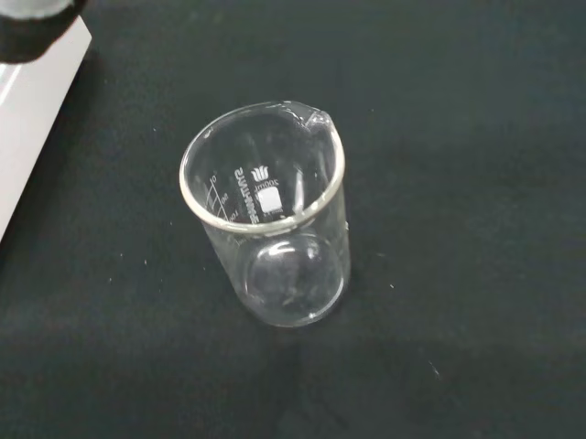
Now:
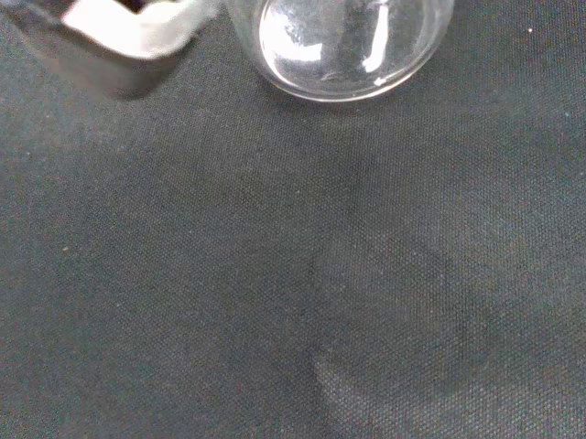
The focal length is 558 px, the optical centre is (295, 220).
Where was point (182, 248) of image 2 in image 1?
[201, 416]
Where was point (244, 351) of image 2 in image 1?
out of view
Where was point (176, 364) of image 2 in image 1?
out of view
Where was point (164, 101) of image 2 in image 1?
[190, 324]
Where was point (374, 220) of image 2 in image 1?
[308, 399]
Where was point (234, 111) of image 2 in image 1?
[231, 330]
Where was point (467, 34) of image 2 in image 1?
[361, 286]
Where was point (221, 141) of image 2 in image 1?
[223, 349]
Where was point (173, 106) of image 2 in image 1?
[195, 327]
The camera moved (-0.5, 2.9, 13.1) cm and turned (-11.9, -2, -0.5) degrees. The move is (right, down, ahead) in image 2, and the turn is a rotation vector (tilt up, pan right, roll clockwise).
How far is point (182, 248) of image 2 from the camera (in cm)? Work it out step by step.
Match in image 1: (201, 416)
Lens distortion: small
Without the rotation = (201, 416) rotated by (11.9, 2, 0.5) degrees = (224, 292)
Shift in y = 292 − 248 = 44 px
Pixels from centre = 292 − 220 = 72 px
Depth = (focal length × move down − pixels from centre × move ahead) ÷ shift = (558 × 2.9 − 72 × 13.1) ÷ 44 = (1618.2 − 943.2) ÷ 44 = 675 ÷ 44 = 15.3 cm
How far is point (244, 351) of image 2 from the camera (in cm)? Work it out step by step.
Match in image 1: out of view, so can't triangulate
Depth by eye ≈ 13.8 cm
